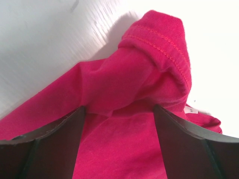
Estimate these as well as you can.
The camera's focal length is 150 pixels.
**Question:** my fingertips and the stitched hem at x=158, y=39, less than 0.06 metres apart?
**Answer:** No.

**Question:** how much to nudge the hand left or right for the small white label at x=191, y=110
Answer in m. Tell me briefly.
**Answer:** Measured left/right from the fingertips, the small white label at x=191, y=110 sits 0.094 metres right.

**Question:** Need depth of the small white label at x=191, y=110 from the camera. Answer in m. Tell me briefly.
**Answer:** The small white label at x=191, y=110 is at a depth of 0.191 metres.

